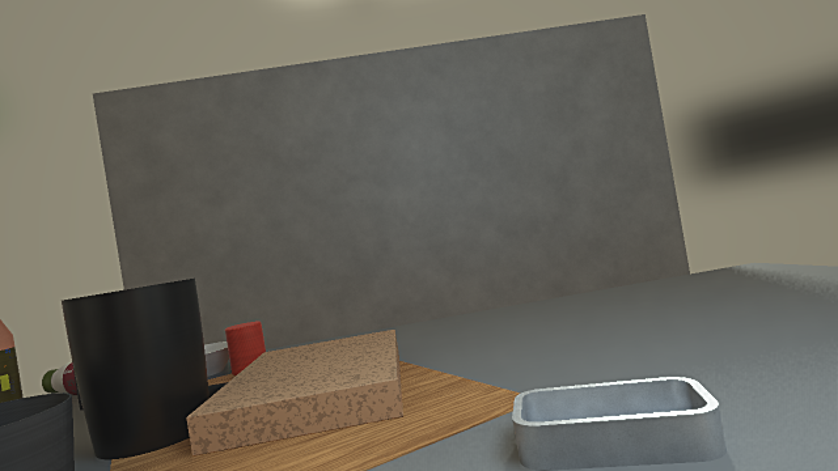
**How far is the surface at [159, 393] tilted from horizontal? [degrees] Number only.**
87

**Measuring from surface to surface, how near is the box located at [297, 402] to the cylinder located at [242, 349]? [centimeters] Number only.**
4

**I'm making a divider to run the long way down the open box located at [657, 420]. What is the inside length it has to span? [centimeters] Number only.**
9

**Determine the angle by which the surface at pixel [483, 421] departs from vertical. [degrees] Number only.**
86

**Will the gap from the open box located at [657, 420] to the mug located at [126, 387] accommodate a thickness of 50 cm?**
no

